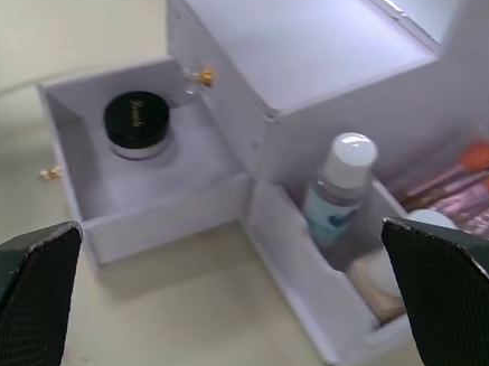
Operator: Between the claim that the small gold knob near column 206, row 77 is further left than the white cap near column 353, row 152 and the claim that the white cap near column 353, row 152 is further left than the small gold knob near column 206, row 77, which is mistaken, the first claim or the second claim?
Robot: The second claim.
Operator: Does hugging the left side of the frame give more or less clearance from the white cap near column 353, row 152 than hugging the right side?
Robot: More.
